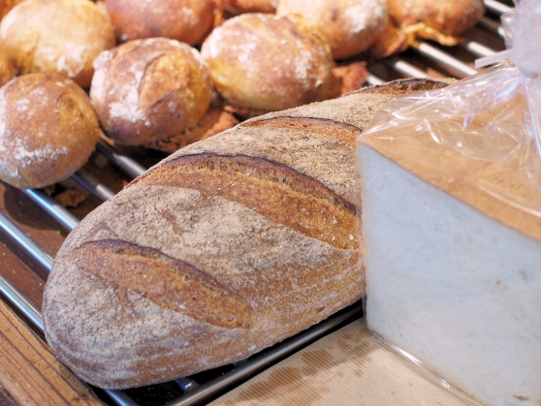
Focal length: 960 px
the round bread roll located at (270, 62) major axis length = 8.5 cm
